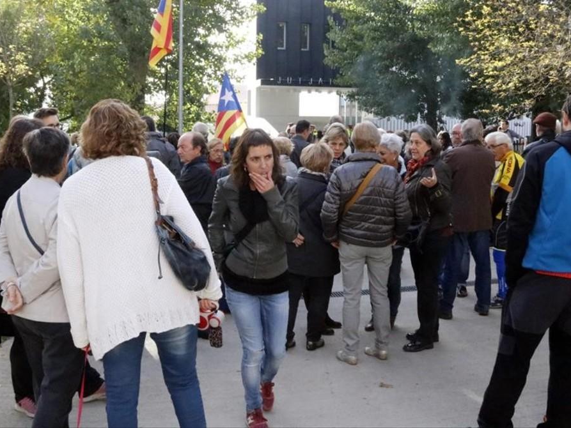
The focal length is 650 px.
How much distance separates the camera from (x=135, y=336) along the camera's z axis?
2.90 m

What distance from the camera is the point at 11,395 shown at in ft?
15.2

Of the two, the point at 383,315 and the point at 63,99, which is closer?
the point at 383,315

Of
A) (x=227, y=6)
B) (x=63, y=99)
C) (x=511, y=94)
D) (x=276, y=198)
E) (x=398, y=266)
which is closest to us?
(x=276, y=198)

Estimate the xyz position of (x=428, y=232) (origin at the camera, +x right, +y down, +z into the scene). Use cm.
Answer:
(124, 16, 567)

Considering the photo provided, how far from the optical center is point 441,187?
5.62 metres

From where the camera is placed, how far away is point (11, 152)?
408 cm

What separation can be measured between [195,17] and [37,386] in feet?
68.1

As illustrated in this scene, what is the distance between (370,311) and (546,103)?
58.6ft

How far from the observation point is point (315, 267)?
17.9 ft

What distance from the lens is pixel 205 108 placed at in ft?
98.7

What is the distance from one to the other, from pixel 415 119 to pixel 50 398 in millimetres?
26080

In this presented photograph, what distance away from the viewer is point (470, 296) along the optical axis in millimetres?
7566

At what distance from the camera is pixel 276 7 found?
39559 millimetres

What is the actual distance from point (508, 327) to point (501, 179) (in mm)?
3387

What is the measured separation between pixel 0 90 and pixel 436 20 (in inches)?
808

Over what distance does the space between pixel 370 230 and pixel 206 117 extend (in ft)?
76.5

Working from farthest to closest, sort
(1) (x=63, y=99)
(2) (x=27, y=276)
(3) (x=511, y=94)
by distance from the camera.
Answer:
(1) (x=63, y=99) > (3) (x=511, y=94) > (2) (x=27, y=276)

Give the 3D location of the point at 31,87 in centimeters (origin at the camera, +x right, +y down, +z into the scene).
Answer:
(-1217, -606, 3102)

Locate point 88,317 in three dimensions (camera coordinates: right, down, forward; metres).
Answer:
(-0.88, 0.46, 2.90)

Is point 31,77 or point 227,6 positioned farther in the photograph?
point 31,77

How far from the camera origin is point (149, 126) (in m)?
7.56

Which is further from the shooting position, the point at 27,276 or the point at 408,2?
the point at 408,2
